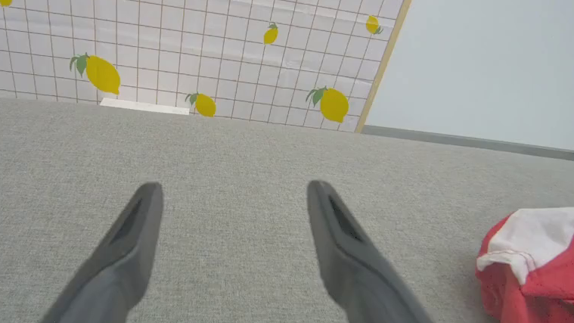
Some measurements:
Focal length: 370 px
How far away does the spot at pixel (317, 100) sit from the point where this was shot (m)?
0.992 m, roughly.
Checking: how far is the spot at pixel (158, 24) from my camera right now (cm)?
The depth is 80.9 cm.
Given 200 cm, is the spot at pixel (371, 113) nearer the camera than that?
Yes.
